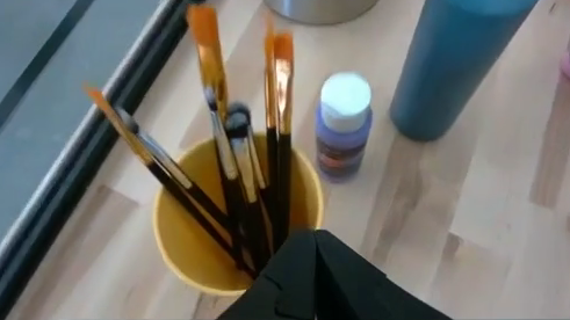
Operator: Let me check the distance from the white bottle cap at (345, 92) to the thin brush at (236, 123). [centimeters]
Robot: About 6.3 cm
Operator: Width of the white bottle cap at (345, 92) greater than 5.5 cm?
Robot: Nope
